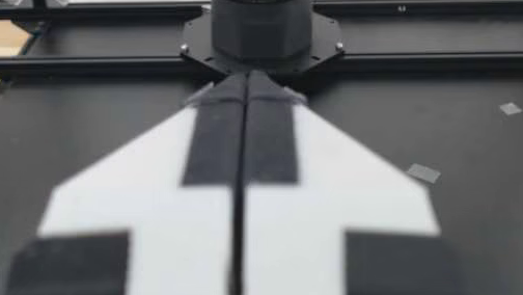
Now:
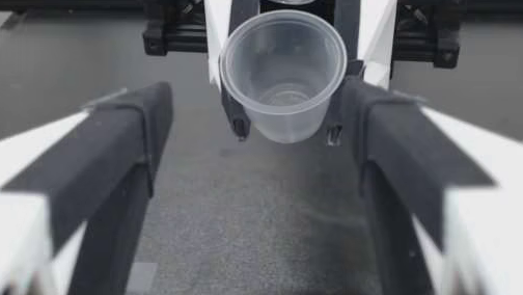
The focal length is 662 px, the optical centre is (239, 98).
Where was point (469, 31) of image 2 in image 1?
[373, 87]
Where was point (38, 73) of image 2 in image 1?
[32, 128]
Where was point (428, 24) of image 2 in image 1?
[335, 80]
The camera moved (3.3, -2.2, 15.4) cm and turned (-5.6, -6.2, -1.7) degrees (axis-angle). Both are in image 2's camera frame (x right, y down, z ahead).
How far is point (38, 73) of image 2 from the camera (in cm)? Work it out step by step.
Same point in image 1: (32, 128)
Lens distortion: small
Corrected for the turn = (32, 128) rotated by (5.6, 6.2, 1.7) degrees = (108, 58)
Shift in x = 108 − 38 = 70 px
Pixels from centre = 108 − 239 = -131 px
Depth = (focal length × move right − pixels from centre × move ahead) / shift = (662 × 3.3 − (-131) × 15.4) / 70 = (2184.6 − (-2017.4)) / 70 = 4202 / 70 = 60.0 cm
